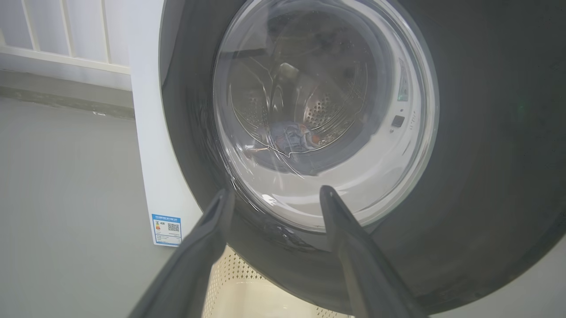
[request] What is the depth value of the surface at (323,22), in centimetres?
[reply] approx. 35.4 cm
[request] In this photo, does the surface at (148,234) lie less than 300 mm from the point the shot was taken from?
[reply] no
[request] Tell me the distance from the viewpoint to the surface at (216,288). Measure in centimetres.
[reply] approx. 50.0 cm
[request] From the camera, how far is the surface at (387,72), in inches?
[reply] approx. 15.5 in
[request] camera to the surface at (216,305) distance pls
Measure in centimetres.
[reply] approx. 49.4 cm
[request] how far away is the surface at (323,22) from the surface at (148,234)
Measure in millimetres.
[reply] approx. 684 mm
